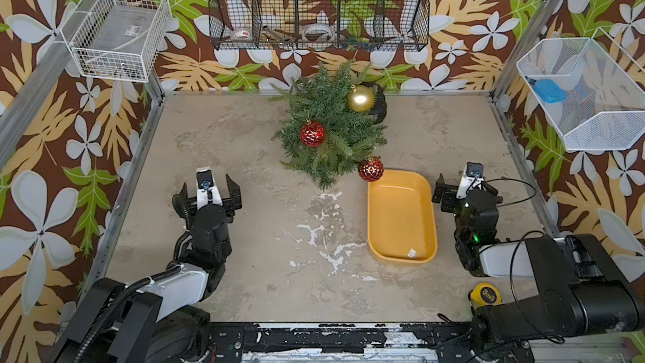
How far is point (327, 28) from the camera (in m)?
0.994
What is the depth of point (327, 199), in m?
0.974
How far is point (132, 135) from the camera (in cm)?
112.2
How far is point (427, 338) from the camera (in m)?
0.764
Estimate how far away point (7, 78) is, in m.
0.639
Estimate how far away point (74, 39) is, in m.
0.771
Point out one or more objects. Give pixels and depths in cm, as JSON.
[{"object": "black wire basket", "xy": [389, 10], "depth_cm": 99.1}, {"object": "blue object in basket", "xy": [549, 90], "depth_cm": 87.1}, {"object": "white wire basket", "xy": [117, 32], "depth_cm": 87.0}, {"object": "black mounting rail", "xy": [440, 341], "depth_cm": 75.6}, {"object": "yellow tape measure", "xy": [483, 293], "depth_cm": 80.3}, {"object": "white mesh basket", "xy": [610, 100], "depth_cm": 79.1}]
